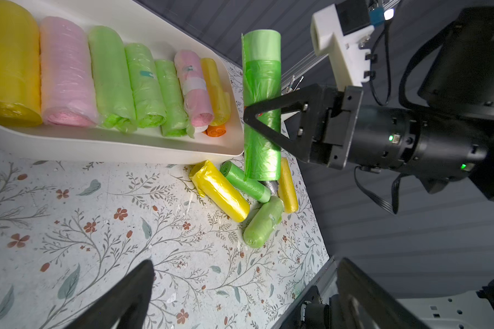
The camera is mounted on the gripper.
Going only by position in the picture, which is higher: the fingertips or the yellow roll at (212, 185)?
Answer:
The yellow roll at (212, 185).
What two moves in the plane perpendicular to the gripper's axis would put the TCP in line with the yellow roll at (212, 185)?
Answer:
Left: 59 millimetres, down: 103 millimetres.
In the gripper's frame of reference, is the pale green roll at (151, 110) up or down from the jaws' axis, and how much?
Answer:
Up: 26 millimetres.
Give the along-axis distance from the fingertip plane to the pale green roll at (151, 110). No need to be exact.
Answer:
236 millimetres.
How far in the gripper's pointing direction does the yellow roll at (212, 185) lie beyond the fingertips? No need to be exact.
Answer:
231 millimetres.
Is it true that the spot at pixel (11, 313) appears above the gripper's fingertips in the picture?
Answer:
No.
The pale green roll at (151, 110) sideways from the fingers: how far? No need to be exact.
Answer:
Left: 146 millimetres.
